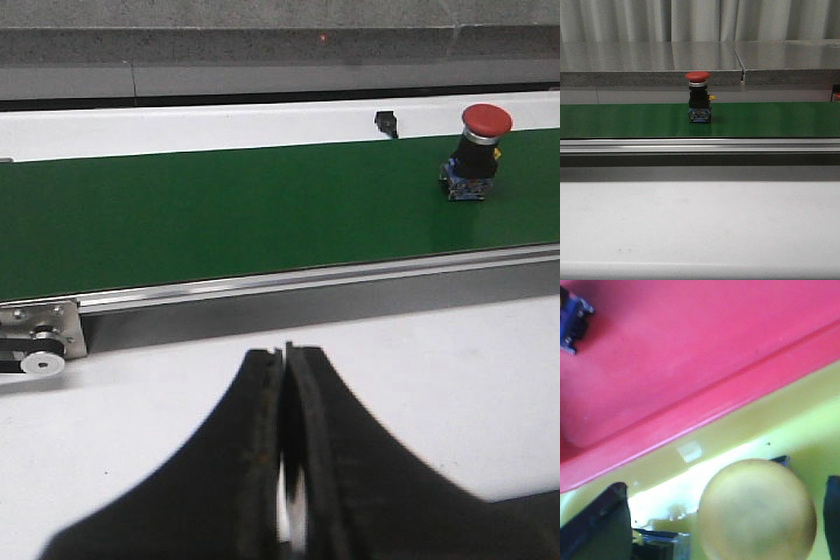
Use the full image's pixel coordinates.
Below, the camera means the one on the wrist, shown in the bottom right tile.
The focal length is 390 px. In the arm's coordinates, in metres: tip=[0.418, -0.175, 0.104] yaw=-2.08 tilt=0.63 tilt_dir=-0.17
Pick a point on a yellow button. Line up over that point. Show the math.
Yellow button: pixel (756, 520)
Where the gripper would land: (739, 509)
Offset right in the image ≈ 0.005 m
Offset up in the image ≈ -0.003 m
Image right, in the arm's axes = (cos(yaw), sin(yaw)) = (cos(-2.08), sin(-2.08)) = (-0.487, -0.873)
Image up, in the arm's axes = (-sin(yaw), cos(yaw)) = (0.873, -0.487)
Move = offset right × image right + offset up × image up = 0.005 × (-0.487, -0.873) + (-0.003) × (0.873, -0.487) = (-0.005, -0.003) m
New position = tip + move = (0.418, -0.175) + (-0.005, -0.003) = (0.413, -0.178) m
Distance to move = √((-0.005)² + (-0.003)²) = 0.006 m
Lined up before the move (within 0.02 m)? 0.006 < 0.02, so yes
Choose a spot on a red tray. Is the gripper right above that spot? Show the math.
Red tray: pixel (712, 326)
Where the gripper would land: (739, 509)
Offset right in the image ≈ -0.028 m
Offset up in the image ≈ 0.095 m
Image right, in the arm's axes = (cos(yaw), sin(yaw)) = (cos(-2.08), sin(-2.08)) = (-0.487, -0.873)
Image up, in the arm's axes = (-sin(yaw), cos(yaw)) = (0.873, -0.487)
Move = offset right × image right + offset up × image up = -0.028 × (-0.487, -0.873) + 0.095 × (0.873, -0.487) = (0.097, -0.022) m
New position = tip + move = (0.418, -0.175) + (0.097, -0.022) = (0.515, -0.197) m
Distance to move = √(0.097² + (-0.022)²) = 0.099 m
Lined up (within 0.02 m)? 0.099 ≥ 0.02, so no
